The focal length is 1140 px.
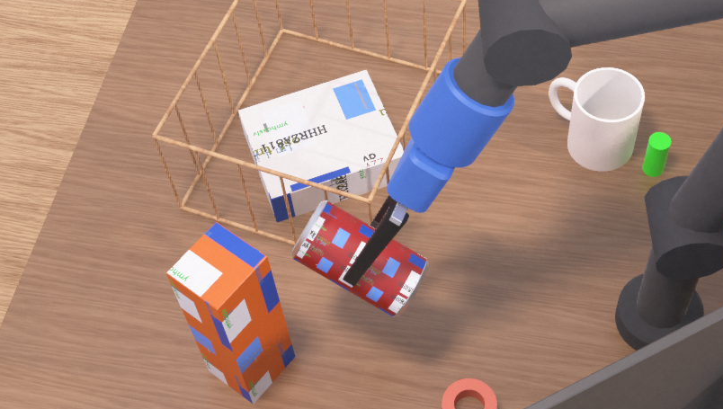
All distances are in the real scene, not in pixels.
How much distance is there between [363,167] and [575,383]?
0.58m

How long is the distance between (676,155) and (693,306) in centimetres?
22.4

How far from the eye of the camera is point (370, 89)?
1374 mm

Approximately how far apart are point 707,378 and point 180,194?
2.310 feet

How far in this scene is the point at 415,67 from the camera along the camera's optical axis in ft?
4.75

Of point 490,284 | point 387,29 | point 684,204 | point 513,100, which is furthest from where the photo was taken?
point 387,29

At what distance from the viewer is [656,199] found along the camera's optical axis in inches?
42.11

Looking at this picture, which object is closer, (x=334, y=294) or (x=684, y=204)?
(x=684, y=204)

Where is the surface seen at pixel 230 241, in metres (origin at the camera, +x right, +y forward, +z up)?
(-0.123, 1.072, -0.035)

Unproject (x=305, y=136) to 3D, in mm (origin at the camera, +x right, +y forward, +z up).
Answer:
(-66, 1342, 81)

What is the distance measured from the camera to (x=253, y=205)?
1.35 meters

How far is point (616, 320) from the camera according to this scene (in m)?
1.23

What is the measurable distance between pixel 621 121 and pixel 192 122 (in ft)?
1.73

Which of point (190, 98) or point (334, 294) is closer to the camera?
point (334, 294)

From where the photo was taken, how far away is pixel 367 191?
1351mm

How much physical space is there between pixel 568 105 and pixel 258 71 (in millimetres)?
395

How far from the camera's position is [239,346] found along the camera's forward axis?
1.11m

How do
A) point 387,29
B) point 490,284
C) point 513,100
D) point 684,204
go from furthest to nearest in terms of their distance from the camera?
point 387,29, point 490,284, point 684,204, point 513,100

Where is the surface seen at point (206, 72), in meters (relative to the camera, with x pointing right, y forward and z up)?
(-0.201, 1.473, 0.171)

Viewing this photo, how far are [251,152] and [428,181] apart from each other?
459 millimetres

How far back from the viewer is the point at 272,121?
4.453ft

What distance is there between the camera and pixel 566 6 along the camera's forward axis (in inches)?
33.74
